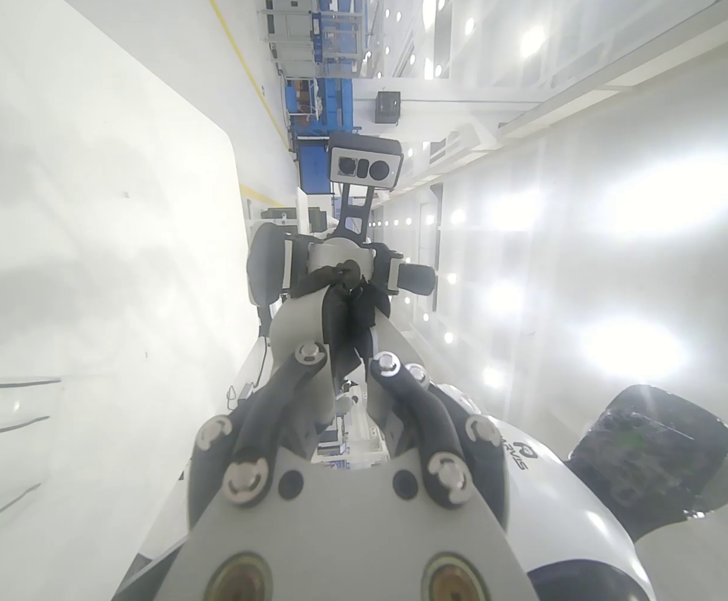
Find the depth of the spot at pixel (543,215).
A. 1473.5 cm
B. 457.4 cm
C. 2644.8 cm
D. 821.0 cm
B.
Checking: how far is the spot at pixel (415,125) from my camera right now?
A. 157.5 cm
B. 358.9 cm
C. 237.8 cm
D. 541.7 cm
D.
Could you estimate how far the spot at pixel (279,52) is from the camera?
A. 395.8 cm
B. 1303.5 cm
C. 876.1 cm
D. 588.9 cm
A.
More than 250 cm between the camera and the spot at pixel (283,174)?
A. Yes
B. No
A.
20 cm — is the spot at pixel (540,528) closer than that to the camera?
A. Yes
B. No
B.
